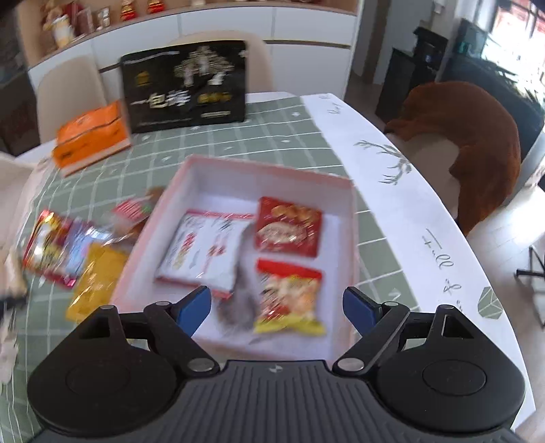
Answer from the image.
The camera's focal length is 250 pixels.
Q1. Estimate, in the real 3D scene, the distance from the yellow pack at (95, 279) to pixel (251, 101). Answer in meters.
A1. About 0.457 meters.

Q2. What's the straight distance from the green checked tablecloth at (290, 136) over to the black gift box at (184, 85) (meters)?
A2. About 0.213 meters.

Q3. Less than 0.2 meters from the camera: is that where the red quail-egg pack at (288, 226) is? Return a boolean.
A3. False

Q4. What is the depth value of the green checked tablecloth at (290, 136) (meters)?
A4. About 0.420 meters.

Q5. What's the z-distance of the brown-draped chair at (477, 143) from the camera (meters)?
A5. About 0.568 meters.

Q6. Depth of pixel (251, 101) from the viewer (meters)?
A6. About 0.498 meters.

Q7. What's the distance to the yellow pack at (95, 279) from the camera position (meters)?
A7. About 0.216 meters.

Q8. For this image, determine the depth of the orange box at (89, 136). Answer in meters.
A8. About 0.327 meters.

